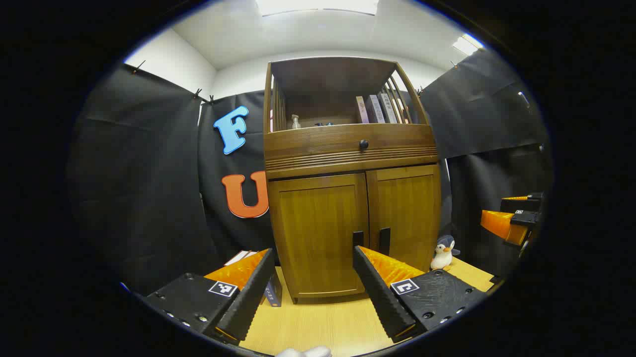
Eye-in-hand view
- the small bottle/point x=302, y=274 farther from lens: The small bottle.
- estimated depth of the round dark knob: 40.3 centimeters.
